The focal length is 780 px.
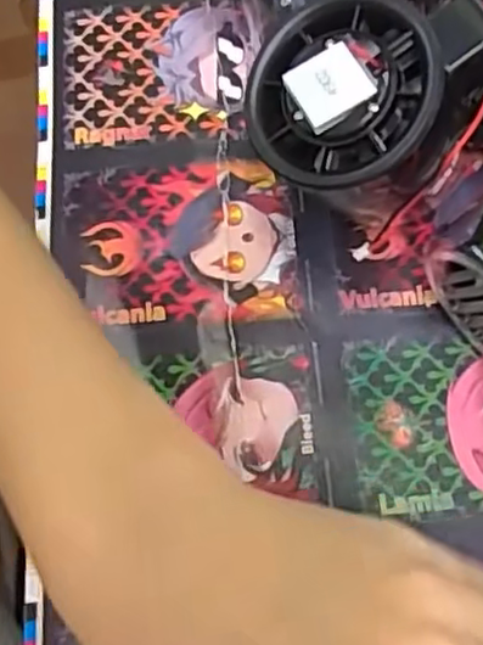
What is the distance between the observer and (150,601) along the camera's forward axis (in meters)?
0.170

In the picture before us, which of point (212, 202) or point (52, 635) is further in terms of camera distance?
point (212, 202)

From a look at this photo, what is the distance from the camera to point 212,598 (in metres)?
0.167

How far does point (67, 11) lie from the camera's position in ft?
0.943

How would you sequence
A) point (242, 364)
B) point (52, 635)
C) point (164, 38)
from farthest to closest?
1. point (164, 38)
2. point (242, 364)
3. point (52, 635)

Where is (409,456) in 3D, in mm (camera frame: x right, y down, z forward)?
(53, 42, 245)

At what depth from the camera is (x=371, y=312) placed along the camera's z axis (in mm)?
260

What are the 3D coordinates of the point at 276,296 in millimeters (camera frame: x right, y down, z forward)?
(12, -9, 260)

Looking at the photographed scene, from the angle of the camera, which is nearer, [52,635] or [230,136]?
[52,635]

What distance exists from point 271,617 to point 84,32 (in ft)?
0.711

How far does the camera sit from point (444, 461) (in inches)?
9.65

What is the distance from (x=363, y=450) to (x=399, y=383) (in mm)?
25

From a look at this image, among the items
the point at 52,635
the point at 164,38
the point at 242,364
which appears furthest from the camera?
the point at 164,38

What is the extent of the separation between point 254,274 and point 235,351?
0.027 metres

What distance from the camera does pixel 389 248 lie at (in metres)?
0.265

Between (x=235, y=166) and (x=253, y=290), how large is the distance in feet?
0.148

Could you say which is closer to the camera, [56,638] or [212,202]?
[56,638]

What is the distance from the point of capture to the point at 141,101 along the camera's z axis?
0.910ft

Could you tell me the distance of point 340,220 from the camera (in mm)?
264

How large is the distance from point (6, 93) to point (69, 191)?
1.417ft

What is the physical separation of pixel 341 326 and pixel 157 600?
11.7 cm

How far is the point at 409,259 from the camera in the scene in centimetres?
26.4

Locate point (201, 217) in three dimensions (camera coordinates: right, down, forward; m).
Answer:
(-0.013, -0.036, 0.266)
